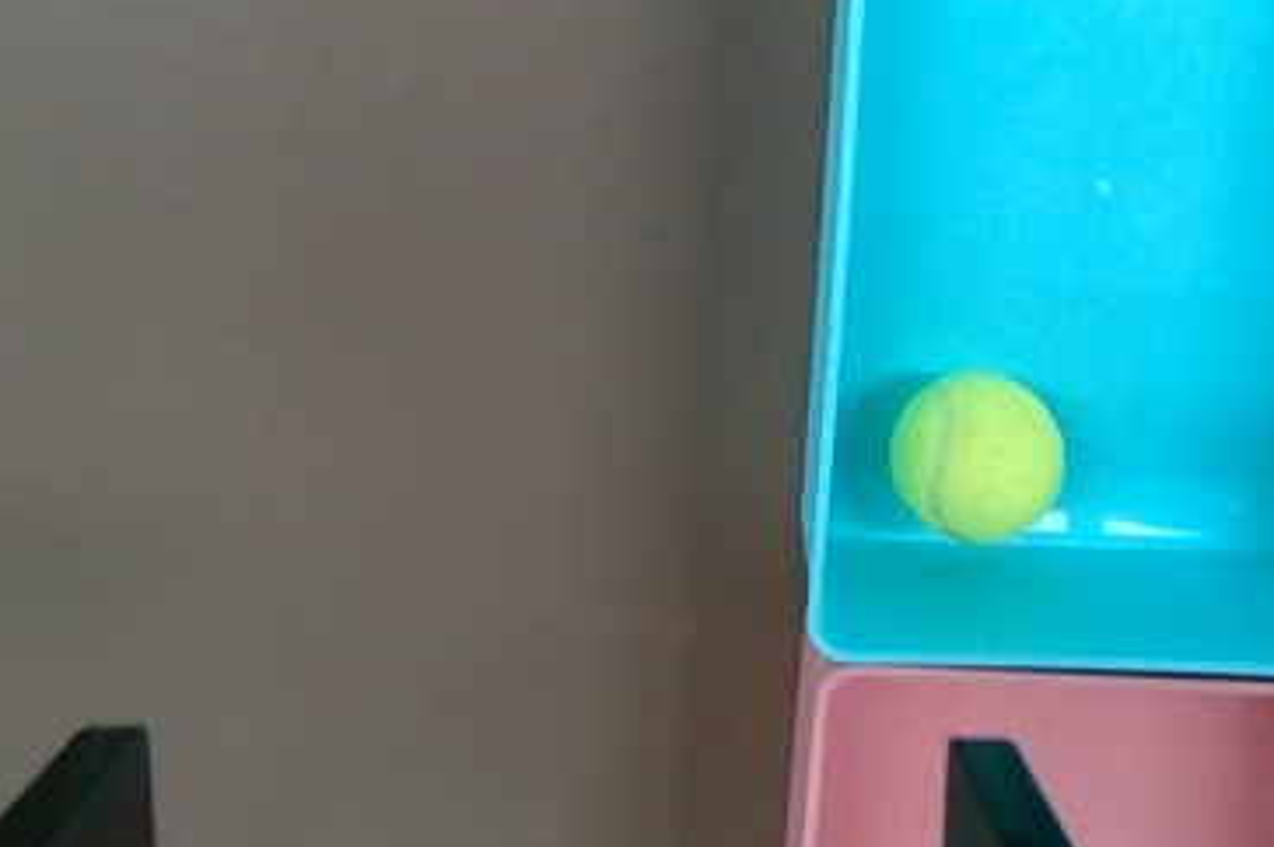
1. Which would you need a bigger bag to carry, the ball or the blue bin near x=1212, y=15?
The blue bin.
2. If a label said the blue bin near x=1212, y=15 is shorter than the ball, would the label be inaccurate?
Yes.
